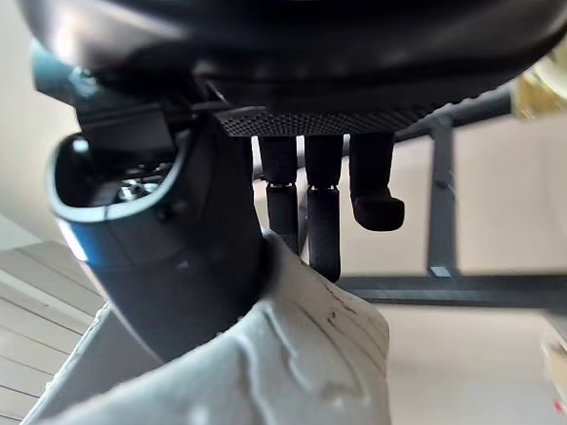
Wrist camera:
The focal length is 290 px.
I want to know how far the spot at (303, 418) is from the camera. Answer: 6.1 centimeters.
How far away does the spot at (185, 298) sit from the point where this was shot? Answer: 6.9 centimeters.
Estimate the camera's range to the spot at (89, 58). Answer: 4.8 centimeters.
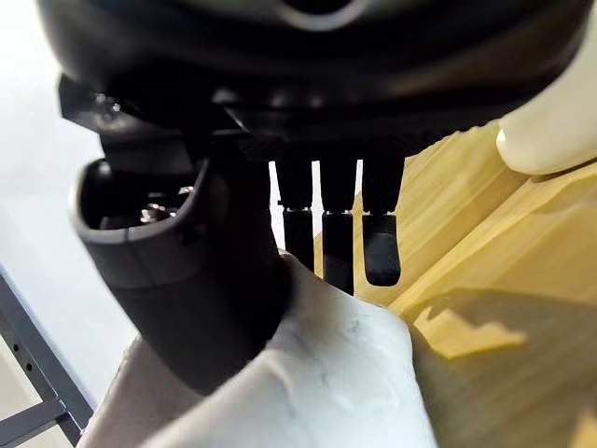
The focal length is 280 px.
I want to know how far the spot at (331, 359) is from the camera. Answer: 6.6 centimeters.
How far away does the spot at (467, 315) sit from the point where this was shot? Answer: 9.8 centimeters.
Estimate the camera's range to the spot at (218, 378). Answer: 6.4 centimeters.
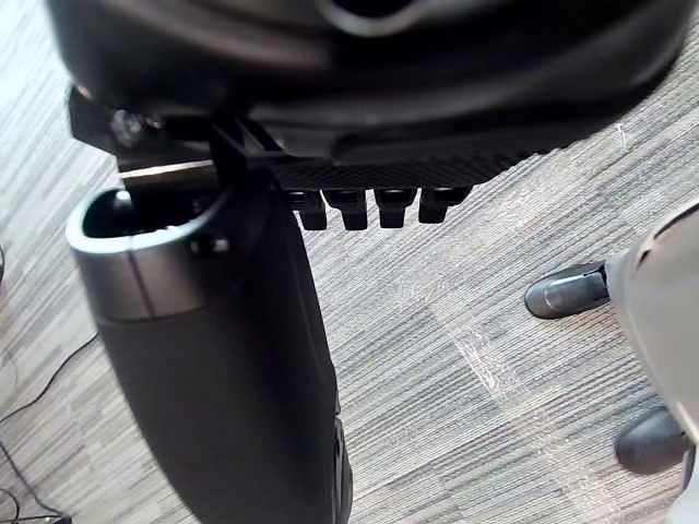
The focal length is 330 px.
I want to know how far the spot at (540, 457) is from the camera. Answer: 50.8 centimeters.
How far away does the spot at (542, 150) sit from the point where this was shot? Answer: 6.0 centimeters.
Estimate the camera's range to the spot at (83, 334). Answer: 88.2 centimeters.
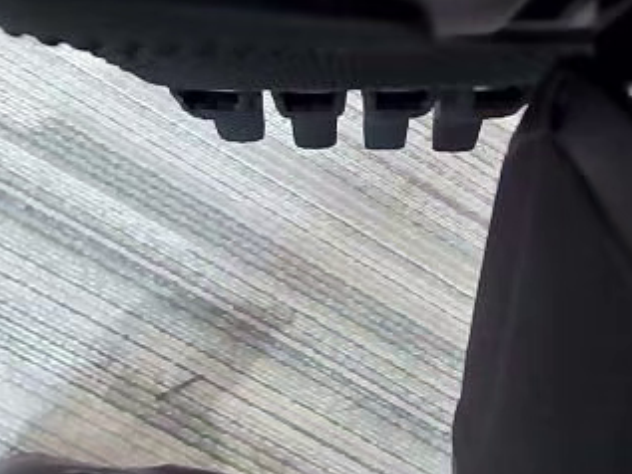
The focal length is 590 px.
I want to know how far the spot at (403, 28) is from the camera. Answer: 5.8 centimeters.
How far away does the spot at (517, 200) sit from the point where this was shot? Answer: 6.3 centimeters.
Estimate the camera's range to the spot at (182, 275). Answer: 42.2 centimeters.
